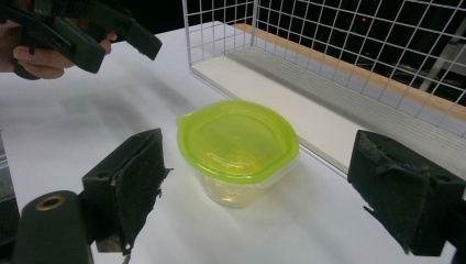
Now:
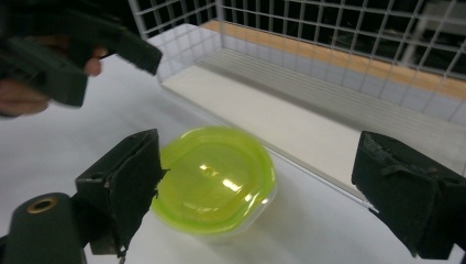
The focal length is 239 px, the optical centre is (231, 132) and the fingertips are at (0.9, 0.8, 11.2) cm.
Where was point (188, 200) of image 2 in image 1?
[214, 155]
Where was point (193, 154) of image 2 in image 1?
[222, 121]
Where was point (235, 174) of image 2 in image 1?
[260, 143]
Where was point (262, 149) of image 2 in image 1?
[287, 125]
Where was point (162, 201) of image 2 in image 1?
[190, 151]
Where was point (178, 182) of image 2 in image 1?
[207, 138]
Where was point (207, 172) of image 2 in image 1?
[233, 137]
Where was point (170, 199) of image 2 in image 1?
[198, 151]
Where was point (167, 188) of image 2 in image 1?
[196, 140]
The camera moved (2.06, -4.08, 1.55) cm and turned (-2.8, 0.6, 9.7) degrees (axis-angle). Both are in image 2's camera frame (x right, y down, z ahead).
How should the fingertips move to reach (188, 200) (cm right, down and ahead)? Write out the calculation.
Match in image 1: (214, 155)
Lens distortion: small
Without the rotation = (214, 155) rotated by (2.8, -0.6, -9.7) degrees = (215, 146)
Disparity in y = 146 - 200 = -54 px
Pixels from centre = 146 - 132 = 14 px
Depth = (focal length × move down - pixels from centre × move ahead) / disparity = (239 × (-4.08) - 14 × 1.55) / (-54) = (-975.12 - 21.7) / (-54) = -996.82 / (-54) = 18.5 cm
Right of the camera = (x - centre x) × depth / focal length = (188 - 231) × 18.5 / 239 = -3.3 cm
Down from the camera = (y - centre y) × depth / focal length = (200 - 132) × 18.5 / 239 = 5.3 cm
From the fingertips = (right, down, depth) - fingertips = (-3.3, 5.3, 18.5) - (0.9, 0.8, 11.2) = (-4.2, 4.5, 7.3) cm
If I closed now, would that point be between the fingertips? no
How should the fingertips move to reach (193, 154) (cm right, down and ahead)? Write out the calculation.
Match in image 1: (222, 121)
Lens distortion: small
Without the rotation = (222, 121) rotated by (2.8, -0.6, -9.7) degrees = (217, 111)
Disparity in y = 111 - 154 = -43 px
Pixels from centre = 111 - 132 = -21 px
Depth = (focal length × move down - pixels from centre × move ahead) / disparity = (239 × (-4.08) - (-21) × 1.55) / (-43) = (-975.12 - (-32.55)) / (-43) = -942.57 / (-43) = 21.9 cm
Right of the camera = (x - centre x) × depth / focal length = (193 - 231) × 21.9 / 239 = -3.5 cm
Down from the camera = (y - centre y) × depth / focal length = (154 - 132) × 21.9 / 239 = 2.0 cm
From the fingertips = (right, down, depth) - fingertips = (-3.5, 2.0, 21.9) - (0.9, 0.8, 11.2) = (-4.4, 1.2, 10.7) cm
If I closed now, would that point be between the fingertips? no
